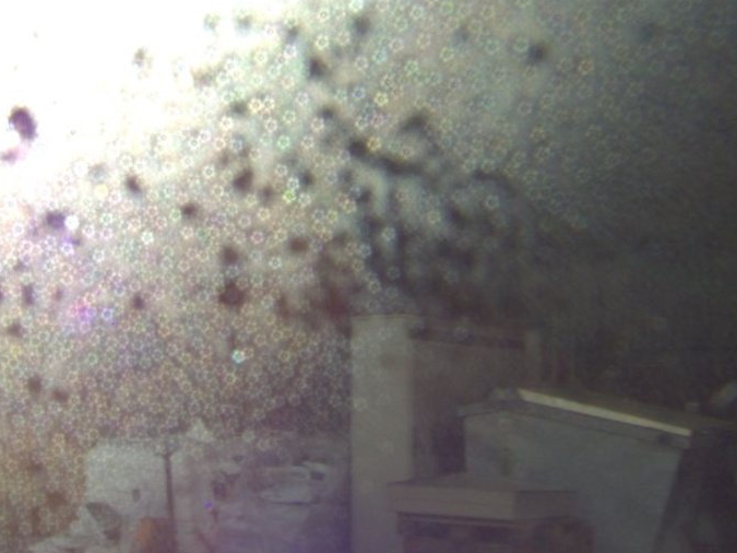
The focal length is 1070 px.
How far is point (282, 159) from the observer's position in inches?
646

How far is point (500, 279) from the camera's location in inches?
855

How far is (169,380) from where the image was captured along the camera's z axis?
10.2m

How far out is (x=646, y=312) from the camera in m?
20.7

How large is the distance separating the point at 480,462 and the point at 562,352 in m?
4.12

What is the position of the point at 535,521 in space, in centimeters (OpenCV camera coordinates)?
(97, 141, 662)

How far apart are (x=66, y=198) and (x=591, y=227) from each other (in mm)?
9257

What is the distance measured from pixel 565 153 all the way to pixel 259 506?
8937 mm

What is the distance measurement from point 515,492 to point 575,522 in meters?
0.51

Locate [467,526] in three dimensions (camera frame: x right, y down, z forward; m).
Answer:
(0.57, 1.42, 6.50)

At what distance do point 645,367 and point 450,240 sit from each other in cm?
465

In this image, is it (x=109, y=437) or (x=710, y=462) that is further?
(x=109, y=437)

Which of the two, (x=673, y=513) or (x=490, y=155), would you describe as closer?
(x=673, y=513)

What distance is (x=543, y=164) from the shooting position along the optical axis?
16.6 meters

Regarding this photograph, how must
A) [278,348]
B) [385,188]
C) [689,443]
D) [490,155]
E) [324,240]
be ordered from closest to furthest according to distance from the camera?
[689,443] → [278,348] → [490,155] → [385,188] → [324,240]

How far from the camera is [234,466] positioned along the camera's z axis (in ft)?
28.1

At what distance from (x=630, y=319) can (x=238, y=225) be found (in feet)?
23.9

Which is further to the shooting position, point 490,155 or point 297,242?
point 297,242

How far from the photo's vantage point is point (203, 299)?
35.4ft

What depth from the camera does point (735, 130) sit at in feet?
49.0

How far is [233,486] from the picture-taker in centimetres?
854

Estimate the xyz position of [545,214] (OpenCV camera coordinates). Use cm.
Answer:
(287, -97, 1937)

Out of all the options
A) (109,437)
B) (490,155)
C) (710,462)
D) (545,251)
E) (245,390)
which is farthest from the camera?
(545,251)
